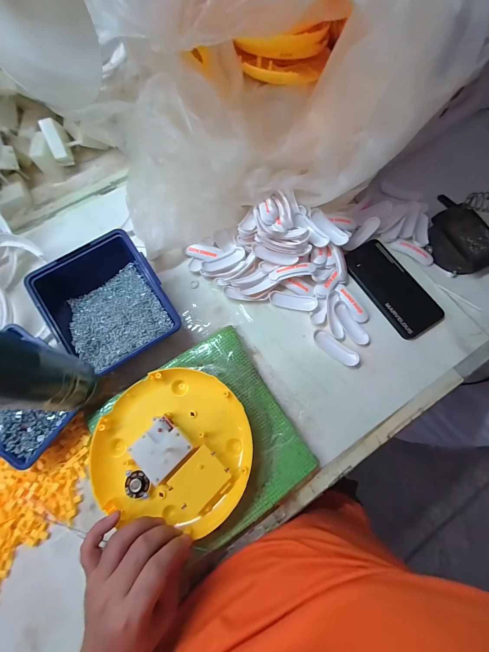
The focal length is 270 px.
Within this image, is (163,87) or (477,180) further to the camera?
(477,180)

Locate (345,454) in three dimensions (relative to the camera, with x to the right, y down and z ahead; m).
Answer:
(0.132, 0.167, 0.357)

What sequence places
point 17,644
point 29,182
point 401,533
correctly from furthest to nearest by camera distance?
point 401,533
point 29,182
point 17,644

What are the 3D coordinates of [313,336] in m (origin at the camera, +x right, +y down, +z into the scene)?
(0.101, 0.015, 0.400)

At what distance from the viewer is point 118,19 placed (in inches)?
11.81

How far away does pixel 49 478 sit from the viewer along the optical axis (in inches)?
13.36

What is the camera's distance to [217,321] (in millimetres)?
420

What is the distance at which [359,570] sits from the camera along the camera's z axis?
0.260 meters

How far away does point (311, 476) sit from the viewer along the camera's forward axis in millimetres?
344

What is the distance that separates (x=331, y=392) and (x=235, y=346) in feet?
0.492

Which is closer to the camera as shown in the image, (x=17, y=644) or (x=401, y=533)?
(x=17, y=644)

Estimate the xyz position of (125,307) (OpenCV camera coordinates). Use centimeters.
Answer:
(-16.3, -2.6, 37.4)

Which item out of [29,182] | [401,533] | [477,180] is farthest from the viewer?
[401,533]

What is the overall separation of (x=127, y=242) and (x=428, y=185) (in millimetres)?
627

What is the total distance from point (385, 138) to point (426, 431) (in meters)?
0.922

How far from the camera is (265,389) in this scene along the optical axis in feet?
1.218

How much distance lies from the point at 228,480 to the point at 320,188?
1.302 feet

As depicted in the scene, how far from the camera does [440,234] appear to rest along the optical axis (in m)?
0.437

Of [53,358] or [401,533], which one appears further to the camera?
[401,533]

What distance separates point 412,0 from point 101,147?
0.511m

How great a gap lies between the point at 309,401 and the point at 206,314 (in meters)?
0.196

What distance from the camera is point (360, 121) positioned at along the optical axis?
288 millimetres

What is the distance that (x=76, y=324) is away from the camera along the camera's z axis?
371 mm
